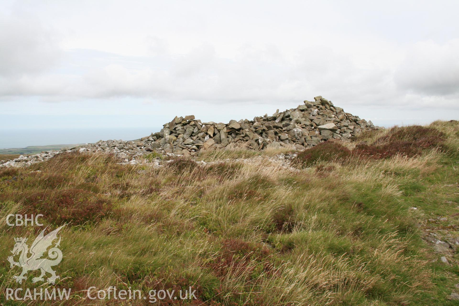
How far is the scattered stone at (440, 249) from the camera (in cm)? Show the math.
Opposite edges: (433, 248), (448, 249)
Physical size ≈ 30.9 cm
Size in the image = √((448 - 433)² + (249 - 248)²) = 15 px
Focal length ≈ 270 px
Distance = focal length · physical size / size in the image = 270 · 30.9 / 15 = 556.2 cm
